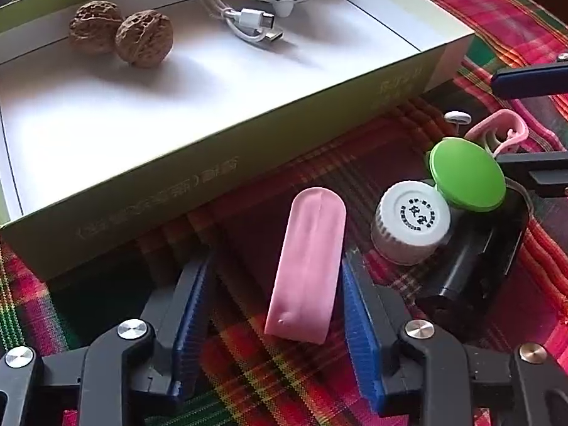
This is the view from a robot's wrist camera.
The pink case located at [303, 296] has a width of 1.8cm.
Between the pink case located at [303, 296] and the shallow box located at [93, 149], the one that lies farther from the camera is the shallow box.
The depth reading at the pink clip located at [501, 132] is 17.6cm.
